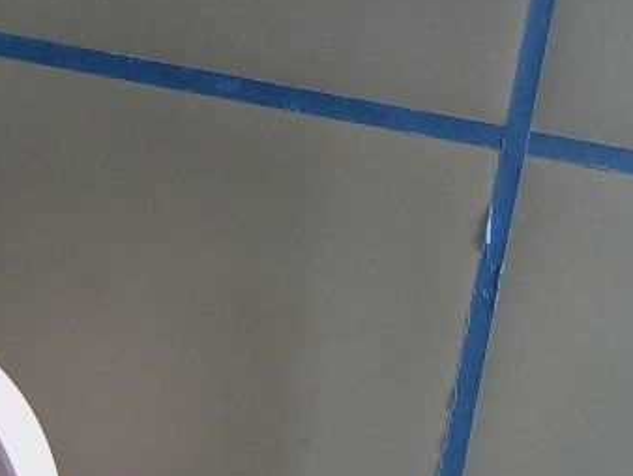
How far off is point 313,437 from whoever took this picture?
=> The depth is 36.4 cm.
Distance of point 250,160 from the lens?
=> It's about 36.3 cm away.
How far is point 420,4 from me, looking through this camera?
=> Somewhere near 35.6 cm.
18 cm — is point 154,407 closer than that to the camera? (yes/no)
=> No
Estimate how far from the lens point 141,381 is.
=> Around 37.0 cm.
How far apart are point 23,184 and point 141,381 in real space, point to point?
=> roughly 9.6 cm
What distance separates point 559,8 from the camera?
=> About 35.1 cm.
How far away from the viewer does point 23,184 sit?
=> I'd say 37.1 cm.
